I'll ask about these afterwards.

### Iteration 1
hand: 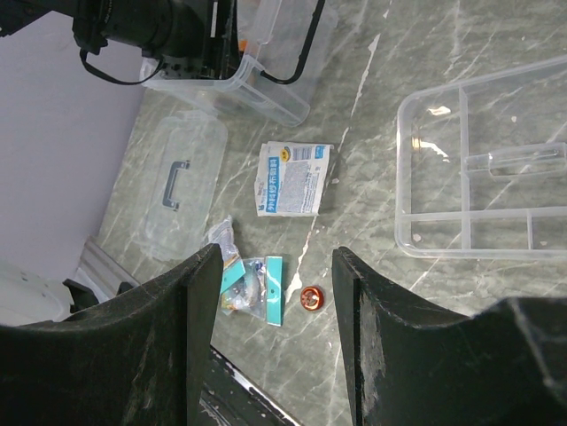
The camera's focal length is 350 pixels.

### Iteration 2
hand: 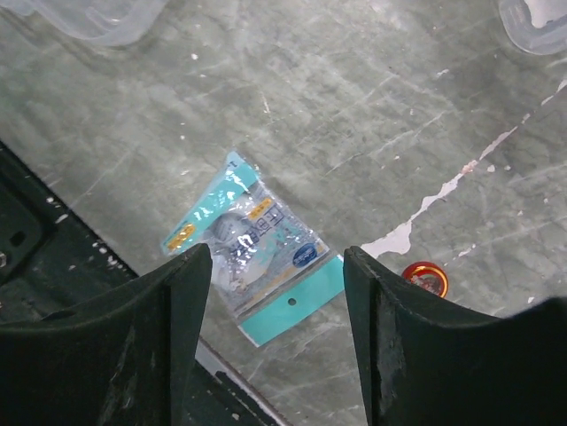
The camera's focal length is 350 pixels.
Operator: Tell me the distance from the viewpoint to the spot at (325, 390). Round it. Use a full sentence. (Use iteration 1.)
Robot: The range from the camera to the spot at (325, 390) is 35 centimeters.

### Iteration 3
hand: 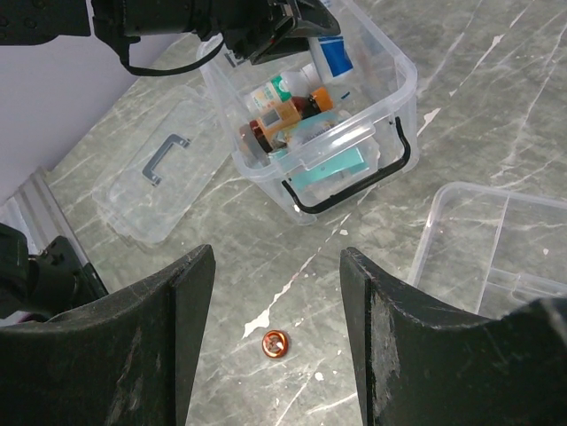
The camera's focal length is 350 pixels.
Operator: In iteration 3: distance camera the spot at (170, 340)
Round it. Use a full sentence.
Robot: The spot at (170, 340) lies at roughly 9 centimeters from the camera.
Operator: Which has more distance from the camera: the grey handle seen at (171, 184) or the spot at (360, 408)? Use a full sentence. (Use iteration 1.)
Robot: Between the spot at (360, 408) and the grey handle seen at (171, 184), the one lying at greater depth is the grey handle seen at (171, 184).
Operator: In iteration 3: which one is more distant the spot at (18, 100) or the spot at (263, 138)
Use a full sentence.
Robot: From the camera's viewpoint, the farther of the spot at (18, 100) and the spot at (263, 138) is the spot at (18, 100).
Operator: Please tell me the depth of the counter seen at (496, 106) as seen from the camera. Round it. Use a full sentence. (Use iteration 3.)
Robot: The counter seen at (496, 106) sits 36 centimeters from the camera.
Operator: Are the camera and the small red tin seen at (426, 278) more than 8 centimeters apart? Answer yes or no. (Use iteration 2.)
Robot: Yes
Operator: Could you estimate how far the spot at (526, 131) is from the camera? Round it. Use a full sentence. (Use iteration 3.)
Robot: From the lens, the spot at (526, 131) is about 34 centimeters away.
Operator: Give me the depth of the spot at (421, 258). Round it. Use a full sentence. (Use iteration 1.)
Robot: The range from the camera to the spot at (421, 258) is 32 centimeters.
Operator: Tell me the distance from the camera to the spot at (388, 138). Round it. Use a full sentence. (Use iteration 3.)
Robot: From where the picture was taken, the spot at (388, 138) is about 32 centimeters away.
